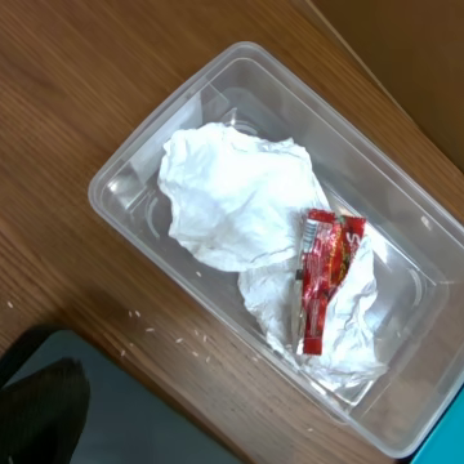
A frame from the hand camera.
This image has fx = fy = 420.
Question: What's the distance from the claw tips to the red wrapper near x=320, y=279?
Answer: Around 29.5 centimetres.

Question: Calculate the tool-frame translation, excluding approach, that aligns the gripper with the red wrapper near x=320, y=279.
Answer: Right 2.8 centimetres; down 13.7 centimetres.

